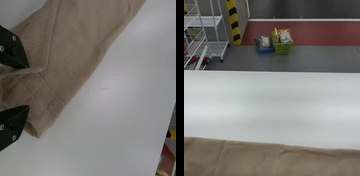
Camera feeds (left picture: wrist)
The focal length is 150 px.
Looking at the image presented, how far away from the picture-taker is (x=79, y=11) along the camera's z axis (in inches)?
11.48

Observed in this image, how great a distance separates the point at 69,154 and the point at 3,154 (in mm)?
115

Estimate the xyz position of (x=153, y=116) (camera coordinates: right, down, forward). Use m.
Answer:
(0.213, 0.095, 0.487)

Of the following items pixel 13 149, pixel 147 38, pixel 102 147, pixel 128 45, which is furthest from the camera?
pixel 147 38

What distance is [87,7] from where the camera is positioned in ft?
1.008

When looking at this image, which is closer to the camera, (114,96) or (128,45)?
(114,96)

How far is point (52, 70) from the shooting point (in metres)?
0.253

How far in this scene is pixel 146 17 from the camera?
495 mm

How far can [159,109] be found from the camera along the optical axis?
20.39 inches

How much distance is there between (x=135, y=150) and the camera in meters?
0.412

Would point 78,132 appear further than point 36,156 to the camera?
Yes

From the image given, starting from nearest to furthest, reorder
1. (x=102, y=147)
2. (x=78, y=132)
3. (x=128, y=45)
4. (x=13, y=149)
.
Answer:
(x=13, y=149) → (x=78, y=132) → (x=102, y=147) → (x=128, y=45)

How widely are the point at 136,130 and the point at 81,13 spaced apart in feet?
1.111

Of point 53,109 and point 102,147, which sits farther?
point 102,147

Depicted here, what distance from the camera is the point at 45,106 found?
23.9cm

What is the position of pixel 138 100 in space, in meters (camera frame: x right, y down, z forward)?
(0.147, 0.037, 0.435)

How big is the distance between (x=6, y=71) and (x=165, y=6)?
0.669 m

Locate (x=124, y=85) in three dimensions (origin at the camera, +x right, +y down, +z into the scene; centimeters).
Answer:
(9.9, -0.6, 39.7)

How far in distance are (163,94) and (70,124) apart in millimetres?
415

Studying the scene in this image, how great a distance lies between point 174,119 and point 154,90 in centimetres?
208.4

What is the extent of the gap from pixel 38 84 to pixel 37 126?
69mm

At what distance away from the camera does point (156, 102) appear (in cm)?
50.6

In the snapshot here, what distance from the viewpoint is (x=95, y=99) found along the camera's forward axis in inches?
12.73
